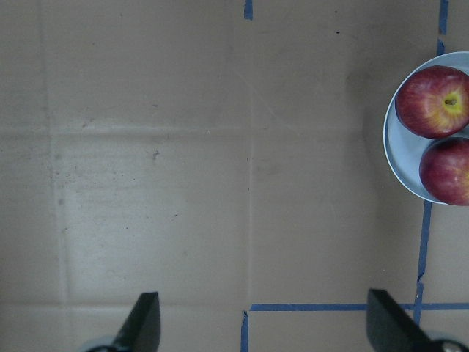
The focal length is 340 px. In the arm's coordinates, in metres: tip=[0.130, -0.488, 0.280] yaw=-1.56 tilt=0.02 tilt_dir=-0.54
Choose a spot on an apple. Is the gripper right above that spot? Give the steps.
Apple: at (432, 100)
Going straight down, the gripper lands at: (244, 202)
Gap right in the picture ≈ 0.196 m
Gap up in the picture ≈ 0.116 m
Picture right, in the arm's axes = (cos(yaw), sin(yaw)) = (cos(-1.56), sin(-1.56)) = (0.011, -1.000)
Picture up, in the arm's axes = (-sin(yaw), cos(yaw)) = (1.000, 0.011)
Move = gap right × picture right + gap up × picture up = 0.196 × (0.011, -1.000) + 0.116 × (1.000, 0.011) = (0.118, -0.195) m
Target = tip + move = (0.130, -0.488) + (0.118, -0.195) = (0.248, -0.683) m
Distance to move = √(0.118² + (-0.195)²) = 0.228 m
Lined up (within 0.02 m)? 0.228 ≥ 0.02, so no
